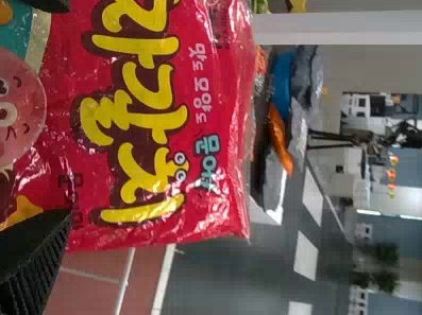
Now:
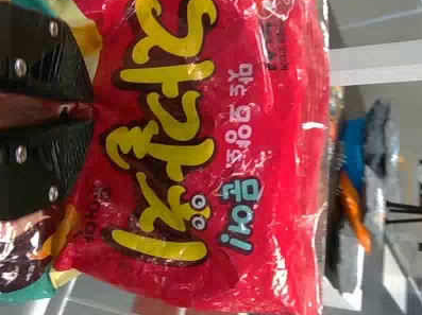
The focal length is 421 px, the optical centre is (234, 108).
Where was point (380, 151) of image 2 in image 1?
[306, 83]
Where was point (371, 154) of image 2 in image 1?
[298, 86]
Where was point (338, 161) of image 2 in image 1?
[267, 93]
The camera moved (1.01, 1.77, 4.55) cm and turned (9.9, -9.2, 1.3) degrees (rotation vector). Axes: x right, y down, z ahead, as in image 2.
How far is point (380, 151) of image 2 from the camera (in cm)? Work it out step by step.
Match in image 1: (306, 83)
Lens distortion: small
With the camera's turn undone = (306, 83) rotated by (-9.9, 9.2, -1.3) degrees = (379, 154)
Disparity in y = 154 - 151 = 3 px, too small to triangulate
Depth: about 134.0 cm
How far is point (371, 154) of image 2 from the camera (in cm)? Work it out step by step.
Match in image 1: (298, 86)
Lens distortion: small
With the camera's turn undone = (298, 86) rotated by (-9.9, 9.2, -1.3) degrees = (371, 157)
Disparity in y = 157 - 154 = 3 px, too small to triangulate
Depth: about 132.1 cm
